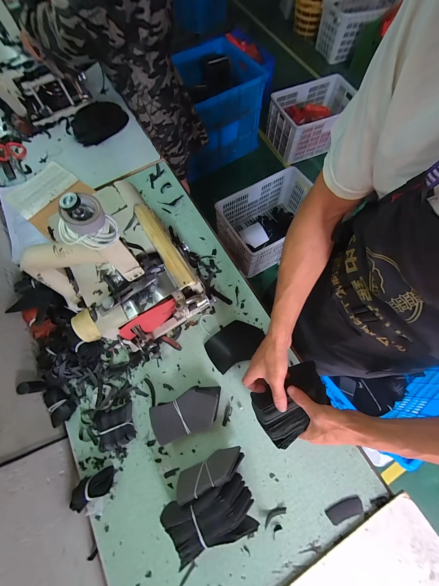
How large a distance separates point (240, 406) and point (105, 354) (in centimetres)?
34.9

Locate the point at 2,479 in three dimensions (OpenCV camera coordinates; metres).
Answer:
(-0.339, 0.290, 0.342)

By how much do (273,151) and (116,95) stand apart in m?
1.196

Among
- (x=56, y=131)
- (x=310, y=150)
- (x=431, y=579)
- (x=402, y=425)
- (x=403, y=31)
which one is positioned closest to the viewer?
(x=403, y=31)

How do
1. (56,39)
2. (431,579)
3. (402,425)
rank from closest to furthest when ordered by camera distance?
(402,425), (431,579), (56,39)

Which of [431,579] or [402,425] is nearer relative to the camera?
[402,425]

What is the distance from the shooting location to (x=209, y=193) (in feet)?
5.374

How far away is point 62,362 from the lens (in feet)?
1.637

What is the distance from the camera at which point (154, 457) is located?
1.520 feet

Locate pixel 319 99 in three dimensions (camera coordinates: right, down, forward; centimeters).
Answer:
(69.6, -134.9, 152.8)

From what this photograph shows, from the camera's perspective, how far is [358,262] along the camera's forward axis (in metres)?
0.323

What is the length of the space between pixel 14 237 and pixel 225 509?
0.848 meters

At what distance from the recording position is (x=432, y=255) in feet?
0.638

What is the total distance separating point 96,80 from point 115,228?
37.10 inches

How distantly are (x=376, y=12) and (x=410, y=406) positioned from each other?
2.587m

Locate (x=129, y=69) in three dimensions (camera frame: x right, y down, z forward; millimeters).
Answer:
(-291, -718, 706)

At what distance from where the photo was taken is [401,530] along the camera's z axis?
0.396m

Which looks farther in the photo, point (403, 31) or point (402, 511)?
point (402, 511)

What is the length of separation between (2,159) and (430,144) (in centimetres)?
110.5

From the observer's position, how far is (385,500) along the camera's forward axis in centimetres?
41.1

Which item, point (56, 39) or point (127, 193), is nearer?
point (127, 193)

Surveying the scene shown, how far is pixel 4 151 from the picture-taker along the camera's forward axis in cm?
74.2

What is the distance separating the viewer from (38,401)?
18.57 inches
